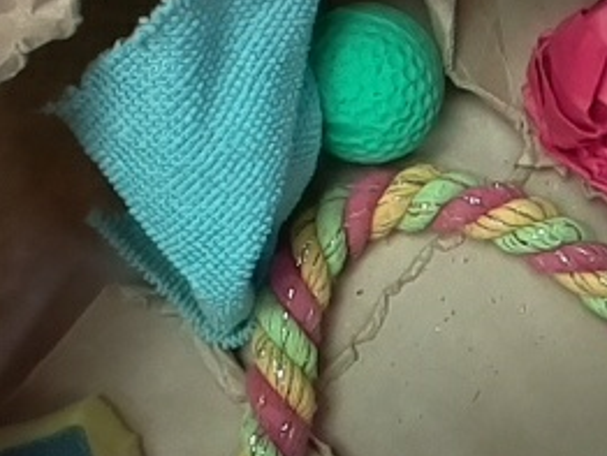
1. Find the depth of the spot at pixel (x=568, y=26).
6.7in
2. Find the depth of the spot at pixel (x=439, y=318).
8.4in
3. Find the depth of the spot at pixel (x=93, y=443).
8.3in
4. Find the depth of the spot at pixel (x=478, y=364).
8.2in
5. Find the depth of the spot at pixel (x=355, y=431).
8.3in
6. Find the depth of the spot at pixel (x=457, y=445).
8.1in
